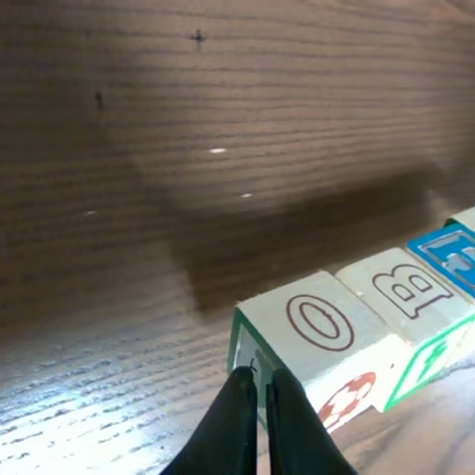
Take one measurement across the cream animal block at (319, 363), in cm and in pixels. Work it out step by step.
Physical size ≈ 3.7 cm
Edge pixels: (273, 290), (353, 416)
Size in the image = √((353 − 273)² + (416 − 290)²) = 149 px
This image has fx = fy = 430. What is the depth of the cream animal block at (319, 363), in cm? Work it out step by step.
Depth = focal length × physical size / size in the image = 430 × 3.7 / 149 = 10.7 cm
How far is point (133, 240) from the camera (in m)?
0.13
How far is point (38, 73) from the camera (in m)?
0.11
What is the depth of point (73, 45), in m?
0.12
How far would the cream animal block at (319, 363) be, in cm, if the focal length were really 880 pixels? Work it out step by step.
Depth = focal length × physical size / size in the image = 880 × 3.7 / 149 = 21.9 cm
